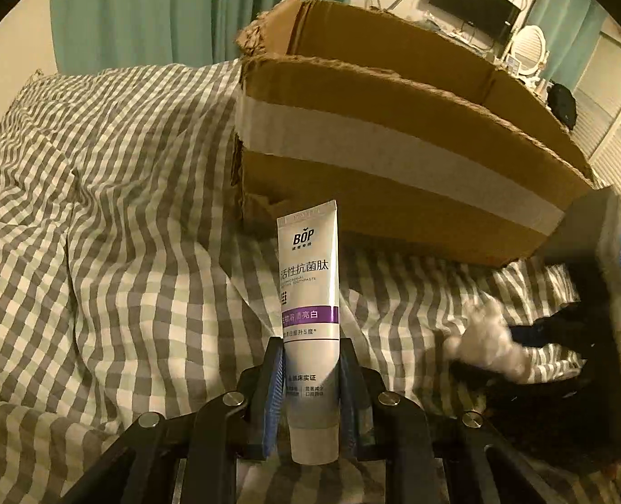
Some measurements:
Q1. the depth at the cardboard box @ <387, 157>? Measure in mm.
A1. The z-distance from the camera to the cardboard box @ <387, 157> is 119 mm.

Q2. the depth at point <239, 325>? Measure in mm.
A2. The z-distance from the camera to point <239, 325> is 147 mm.

Q3. the depth at the upright toothpaste tube @ <309, 283>? Measure in mm.
A3. The z-distance from the camera to the upright toothpaste tube @ <309, 283> is 106 mm.

Q4. the depth at the checked bed @ <93, 247>? Measure in mm.
A4. The z-distance from the camera to the checked bed @ <93, 247> is 158 mm.

Q5. the depth at point <404, 225>? Measure in mm.
A5. The z-distance from the camera to point <404, 225> is 168 mm.

Q6. the depth at point <453, 206>? Measure in mm.
A6. The z-distance from the camera to point <453, 206> is 148 mm.

Q7. How far is it from the upright toothpaste tube @ <309, 283> over to the cardboard box @ <387, 157>? Measure in mm.
A7. Going straight from the upright toothpaste tube @ <309, 283> to the cardboard box @ <387, 157> covers 67 mm.

Q8. Point <302, 406> nearer to the lens than point <145, 385>? Answer yes or no.
A8. yes

